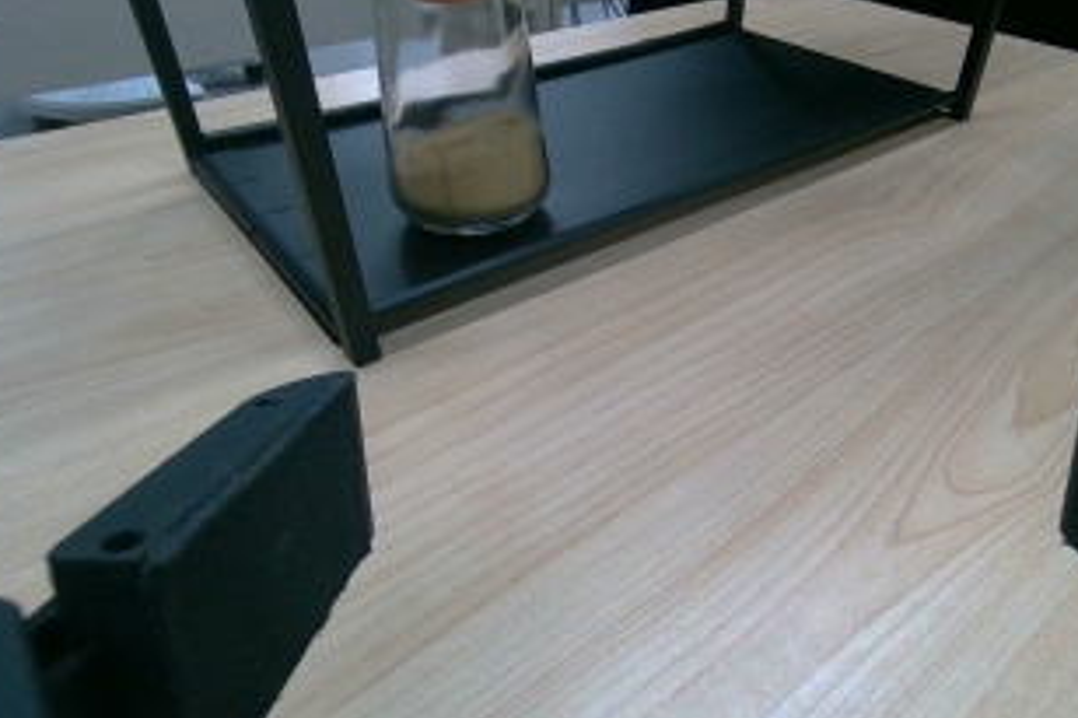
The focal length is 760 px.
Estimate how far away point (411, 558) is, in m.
0.22
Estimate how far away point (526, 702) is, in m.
0.19
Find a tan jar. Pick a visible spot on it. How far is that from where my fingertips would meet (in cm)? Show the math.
Where the fingertips would meet: at (698, 405), depth ≈ 11.4 cm
Tan jar: at (456, 82), depth ≈ 30.2 cm
Ahead = object depth − fingertip depth = 30.2 − 11.4 = 18.8 cm
Right of the fingertips ≈ -8.0 cm
Down from the fingertips ≈ -11.6 cm
Total distance = √(ahead² + right² + down²) = √(18.8² + (-8.0)² + (-11.6)²) = 23.5 cm
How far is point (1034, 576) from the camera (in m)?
0.22
